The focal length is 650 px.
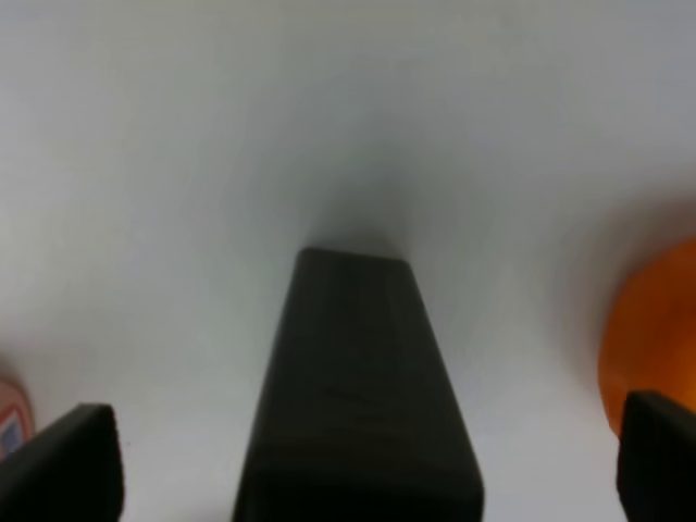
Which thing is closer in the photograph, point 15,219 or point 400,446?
point 400,446

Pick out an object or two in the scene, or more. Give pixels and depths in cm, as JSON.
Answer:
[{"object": "orange", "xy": [651, 326], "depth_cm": 16.6}]

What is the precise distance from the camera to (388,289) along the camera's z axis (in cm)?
16.3

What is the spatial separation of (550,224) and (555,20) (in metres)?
0.056

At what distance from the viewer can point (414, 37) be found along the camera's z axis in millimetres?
176

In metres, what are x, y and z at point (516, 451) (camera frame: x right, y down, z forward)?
(0.054, 0.059, 0.210)

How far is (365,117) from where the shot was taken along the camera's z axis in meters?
0.181

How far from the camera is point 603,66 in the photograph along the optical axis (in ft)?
0.590

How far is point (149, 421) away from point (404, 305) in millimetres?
97

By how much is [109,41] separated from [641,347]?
157mm

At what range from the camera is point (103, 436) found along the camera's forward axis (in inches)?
4.42

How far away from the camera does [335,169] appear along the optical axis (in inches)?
7.25

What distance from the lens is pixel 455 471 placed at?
9.4 centimetres

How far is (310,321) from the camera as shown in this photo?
0.136 m

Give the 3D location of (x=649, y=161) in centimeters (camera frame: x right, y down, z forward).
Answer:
(8.6, -2.9, 18.7)

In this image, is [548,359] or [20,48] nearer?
[20,48]

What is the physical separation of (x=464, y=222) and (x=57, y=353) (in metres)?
0.126

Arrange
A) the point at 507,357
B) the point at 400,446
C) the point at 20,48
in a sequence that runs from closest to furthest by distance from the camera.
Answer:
1. the point at 400,446
2. the point at 20,48
3. the point at 507,357
